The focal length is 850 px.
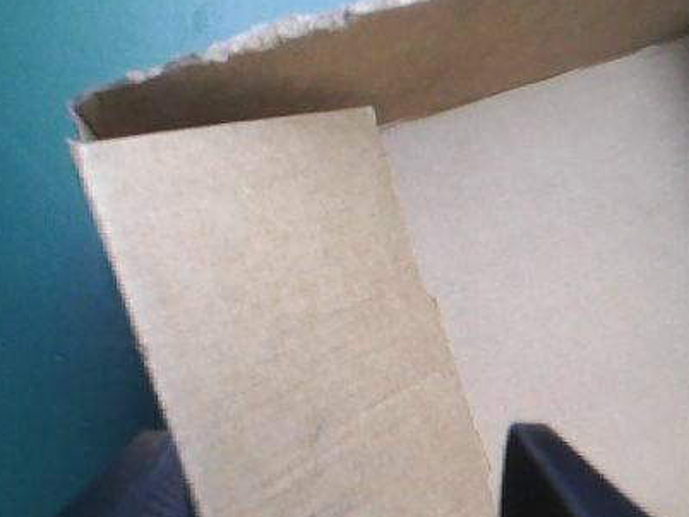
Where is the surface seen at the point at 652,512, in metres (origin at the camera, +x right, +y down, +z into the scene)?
(0.113, 0.094, 0.313)

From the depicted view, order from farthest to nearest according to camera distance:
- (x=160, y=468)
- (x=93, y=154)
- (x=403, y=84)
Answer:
(x=403, y=84)
(x=93, y=154)
(x=160, y=468)

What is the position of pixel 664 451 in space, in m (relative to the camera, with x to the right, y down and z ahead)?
(0.118, 0.071, 0.315)

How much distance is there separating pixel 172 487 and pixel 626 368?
9.61 inches

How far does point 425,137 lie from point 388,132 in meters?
0.014

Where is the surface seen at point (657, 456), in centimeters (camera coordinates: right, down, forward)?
(11.5, 7.3, 31.5)

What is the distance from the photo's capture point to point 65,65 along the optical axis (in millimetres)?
289

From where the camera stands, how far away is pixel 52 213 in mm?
286

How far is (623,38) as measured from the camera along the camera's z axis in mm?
287

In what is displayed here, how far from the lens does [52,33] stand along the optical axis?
0.946 feet

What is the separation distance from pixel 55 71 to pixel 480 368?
0.181 metres

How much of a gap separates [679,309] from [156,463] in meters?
0.262

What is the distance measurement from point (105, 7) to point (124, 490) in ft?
0.761

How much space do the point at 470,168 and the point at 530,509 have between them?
0.715 feet

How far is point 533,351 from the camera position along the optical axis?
311mm

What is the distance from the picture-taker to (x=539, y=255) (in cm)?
31.3

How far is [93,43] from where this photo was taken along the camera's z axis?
290 millimetres

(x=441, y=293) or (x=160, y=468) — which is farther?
(x=441, y=293)

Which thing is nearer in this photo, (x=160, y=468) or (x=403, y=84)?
(x=160, y=468)

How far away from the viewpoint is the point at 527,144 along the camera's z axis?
314 millimetres

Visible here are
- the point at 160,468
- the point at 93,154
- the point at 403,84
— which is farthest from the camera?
the point at 403,84

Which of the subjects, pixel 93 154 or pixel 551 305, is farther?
pixel 551 305

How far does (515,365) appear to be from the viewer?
31.0 centimetres
